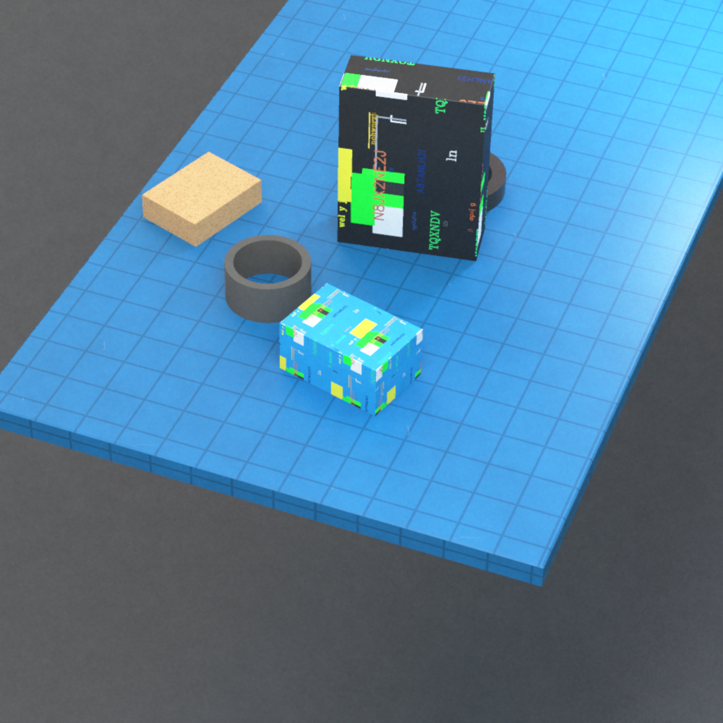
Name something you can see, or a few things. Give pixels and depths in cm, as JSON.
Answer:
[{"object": "box", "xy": [413, 157], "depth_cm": 251.6}]

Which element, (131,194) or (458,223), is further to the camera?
(131,194)

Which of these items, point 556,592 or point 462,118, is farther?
point 556,592

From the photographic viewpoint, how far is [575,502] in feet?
7.622

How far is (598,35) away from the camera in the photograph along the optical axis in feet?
9.670

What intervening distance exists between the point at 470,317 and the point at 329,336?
20.1cm

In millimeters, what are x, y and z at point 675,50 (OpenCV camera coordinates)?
(402, -398, 2924)

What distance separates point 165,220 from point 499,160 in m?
0.403

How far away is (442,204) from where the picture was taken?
2.551 metres

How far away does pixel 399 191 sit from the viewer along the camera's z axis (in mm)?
2551

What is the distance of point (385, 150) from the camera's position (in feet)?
8.261

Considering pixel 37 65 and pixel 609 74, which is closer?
pixel 609 74

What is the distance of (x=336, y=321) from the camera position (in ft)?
7.915

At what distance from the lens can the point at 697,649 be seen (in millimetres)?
3184

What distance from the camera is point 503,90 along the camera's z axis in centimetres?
285.1

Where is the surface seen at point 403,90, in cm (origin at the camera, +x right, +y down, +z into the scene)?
(4.6, -29.2, 246.9)

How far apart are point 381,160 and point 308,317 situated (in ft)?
0.727

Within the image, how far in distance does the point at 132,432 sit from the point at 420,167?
444 mm
